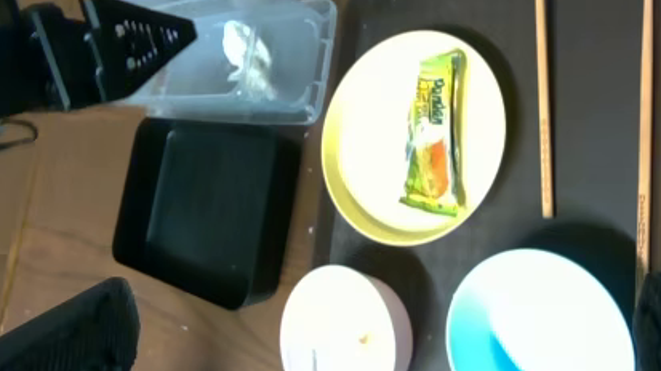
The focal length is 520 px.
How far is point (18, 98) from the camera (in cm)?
31.2
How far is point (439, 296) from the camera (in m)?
0.42
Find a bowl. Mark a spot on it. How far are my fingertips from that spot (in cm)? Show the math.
Where the fingertips would meet: pixel (374, 321), depth: about 9.5 cm
Bowl: pixel (368, 109), depth: about 49.6 cm
Ahead = object depth - fingertip depth = 49.6 - 9.5 = 40.1 cm
Right of the fingertips: about -0.7 cm
Down from the fingertips: about -5.5 cm
Straight-line distance = sqrt(ahead^2 + right^2 + down^2) = sqrt(40.1^2 + (-0.7)^2 + (-5.5)^2) = 40.5 cm
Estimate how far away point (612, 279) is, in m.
0.35
